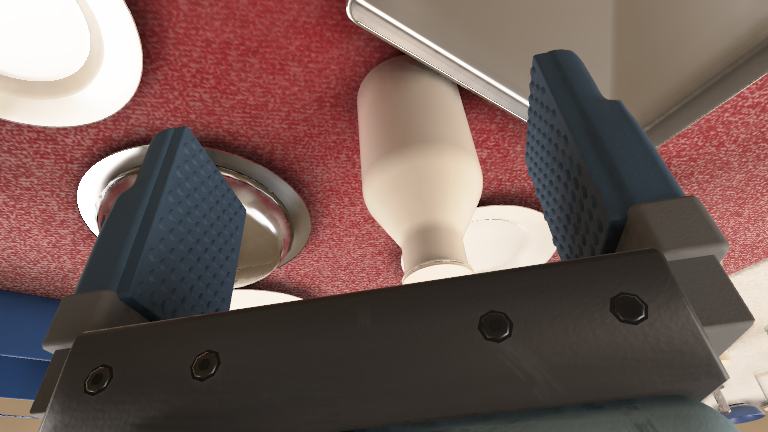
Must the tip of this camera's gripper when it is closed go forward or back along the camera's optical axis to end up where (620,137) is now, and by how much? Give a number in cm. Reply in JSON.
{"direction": "back", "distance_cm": 4.3}

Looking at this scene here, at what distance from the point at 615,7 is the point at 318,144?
0.32 metres

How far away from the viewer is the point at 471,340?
0.202ft

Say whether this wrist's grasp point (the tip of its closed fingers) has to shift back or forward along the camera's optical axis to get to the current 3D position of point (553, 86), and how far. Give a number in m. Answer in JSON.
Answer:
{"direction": "back", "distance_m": 0.029}

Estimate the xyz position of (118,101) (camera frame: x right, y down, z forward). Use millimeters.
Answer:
(-250, -108, 422)

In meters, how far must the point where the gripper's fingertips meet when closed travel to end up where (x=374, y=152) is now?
0.24

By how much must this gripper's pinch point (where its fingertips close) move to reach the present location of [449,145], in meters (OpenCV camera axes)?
(0.056, -0.034, 0.219)

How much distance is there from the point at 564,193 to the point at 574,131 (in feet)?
0.05

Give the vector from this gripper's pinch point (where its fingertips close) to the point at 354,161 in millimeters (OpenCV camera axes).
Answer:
(-30, -44, 402)

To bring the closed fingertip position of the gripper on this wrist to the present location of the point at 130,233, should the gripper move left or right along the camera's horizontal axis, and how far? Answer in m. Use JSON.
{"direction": "left", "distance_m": 0.050}

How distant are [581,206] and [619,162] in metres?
0.01

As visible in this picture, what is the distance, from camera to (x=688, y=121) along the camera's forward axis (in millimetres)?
479

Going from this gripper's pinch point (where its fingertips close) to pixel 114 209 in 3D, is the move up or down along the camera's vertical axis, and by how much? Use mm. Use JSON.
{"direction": "down", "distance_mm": 19}

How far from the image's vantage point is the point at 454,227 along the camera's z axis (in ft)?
1.11

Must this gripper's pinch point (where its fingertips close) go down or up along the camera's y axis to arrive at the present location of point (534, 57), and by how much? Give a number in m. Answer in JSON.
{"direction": "up", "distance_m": 0.018}

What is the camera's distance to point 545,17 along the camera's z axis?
401 mm

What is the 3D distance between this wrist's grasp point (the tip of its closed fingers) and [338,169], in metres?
0.42

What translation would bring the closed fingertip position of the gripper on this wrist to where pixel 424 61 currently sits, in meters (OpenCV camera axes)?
(0.040, -0.115, 0.263)

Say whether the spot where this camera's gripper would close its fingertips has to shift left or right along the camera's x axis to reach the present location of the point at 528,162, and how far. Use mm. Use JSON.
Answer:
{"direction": "right", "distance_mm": 48}

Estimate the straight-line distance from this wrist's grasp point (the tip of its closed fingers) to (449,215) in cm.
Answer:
21.5
